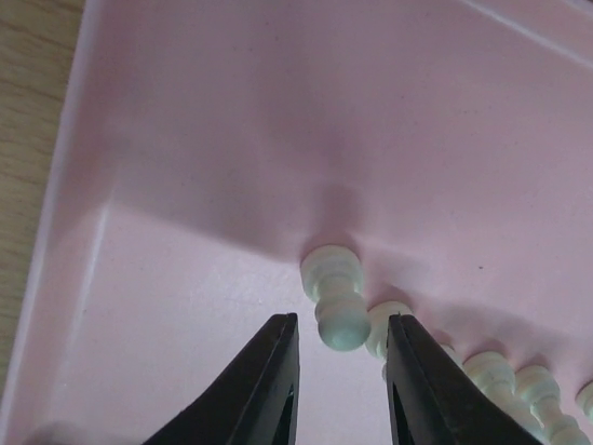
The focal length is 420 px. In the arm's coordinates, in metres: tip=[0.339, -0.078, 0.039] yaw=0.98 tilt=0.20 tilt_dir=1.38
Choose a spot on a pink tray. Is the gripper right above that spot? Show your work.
Pink tray: at (385, 91)
Where the gripper would land: (344, 340)
Gap right in the picture ~ 0.013 m
Gap up in the picture ~ 0.052 m
Picture right, in the arm's axes = (cos(yaw), sin(yaw)) = (cos(0.98), sin(0.98)) = (0.557, 0.830)
Picture up, in the arm's axes = (-sin(yaw), cos(yaw)) = (-0.830, 0.557)
Move = gap right * picture right + gap up * picture up = 0.013 * (0.557, 0.830) + 0.052 * (-0.830, 0.557) = (-0.036, 0.040) m
Goal = tip + move = (0.339, -0.078) + (-0.036, 0.040) = (0.303, -0.038) m
Length of the move = sqrt((-0.036)**2 + 0.040**2) = 0.054 m
Lined up (within 0.02 m)? 0.054 >= 0.02, so no
